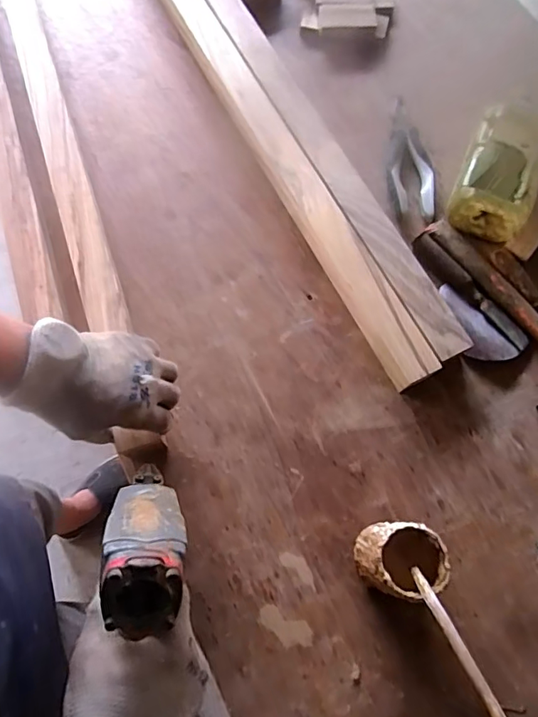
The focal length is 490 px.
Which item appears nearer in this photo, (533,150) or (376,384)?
(376,384)

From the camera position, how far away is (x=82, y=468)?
1.256 metres

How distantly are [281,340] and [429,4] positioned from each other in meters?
0.608

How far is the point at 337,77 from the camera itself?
71.9 centimetres

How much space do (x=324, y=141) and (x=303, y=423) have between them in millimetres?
362

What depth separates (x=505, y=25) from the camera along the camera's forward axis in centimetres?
77.0

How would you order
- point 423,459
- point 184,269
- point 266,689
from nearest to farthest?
1. point 266,689
2. point 423,459
3. point 184,269

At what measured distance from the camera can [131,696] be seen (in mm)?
325

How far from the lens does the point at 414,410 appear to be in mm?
574

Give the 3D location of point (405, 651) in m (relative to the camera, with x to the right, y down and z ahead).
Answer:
(0.134, 0.288, 0.493)

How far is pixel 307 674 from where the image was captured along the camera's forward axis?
1.581 feet

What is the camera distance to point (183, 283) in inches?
24.01

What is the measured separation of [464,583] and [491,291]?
33.0 centimetres

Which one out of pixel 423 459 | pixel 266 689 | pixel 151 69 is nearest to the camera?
pixel 266 689

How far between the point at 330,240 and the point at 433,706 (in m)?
0.498

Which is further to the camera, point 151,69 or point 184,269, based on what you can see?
point 151,69

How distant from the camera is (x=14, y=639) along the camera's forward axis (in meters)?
0.514

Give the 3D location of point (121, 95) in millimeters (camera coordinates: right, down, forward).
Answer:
(-213, -381, 699)

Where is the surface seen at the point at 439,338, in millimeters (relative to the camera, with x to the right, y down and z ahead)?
(191, -23, 559)

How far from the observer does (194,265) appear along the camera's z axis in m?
0.619

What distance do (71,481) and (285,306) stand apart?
88.7 cm

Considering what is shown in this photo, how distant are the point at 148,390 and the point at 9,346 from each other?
0.120 metres

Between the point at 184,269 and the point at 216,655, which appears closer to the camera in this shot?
the point at 216,655
